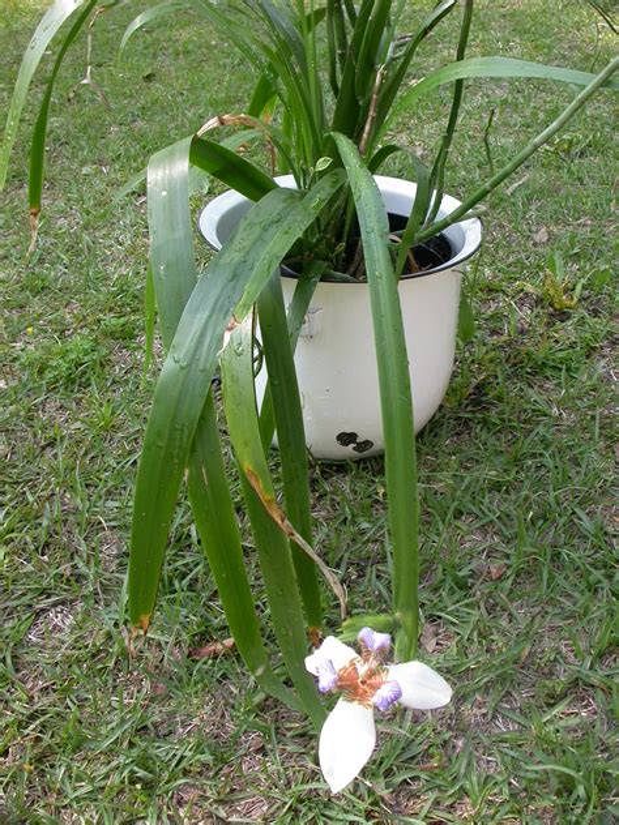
| real length of the pot rim at (384, 186) | 0.264 m |
| the white flower at (365, 699) width | 0.091 m |
| width across the white ceramic pot at (351, 332) | 0.259 m |
| d(the pot rim at (384, 186), the white ceramic pot at (351, 332)) | 0.209 m |
